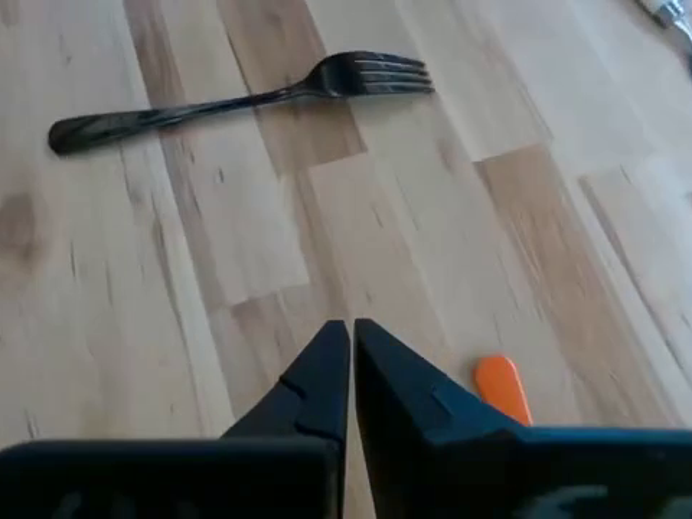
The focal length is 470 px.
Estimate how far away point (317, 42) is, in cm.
23.0
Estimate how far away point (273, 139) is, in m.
0.21
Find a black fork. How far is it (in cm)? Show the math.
Position in the image: (240, 98)
Edges: (50, 130), (423, 66)
Size in the image = √((423 - 50)² + (130 - 66)²) = 378 px
Real size ≈ 17.7 cm
Distance = focal length × real size / size in the image = 470 × 17.7 / 378 = 22.0 cm
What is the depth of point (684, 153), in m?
0.22
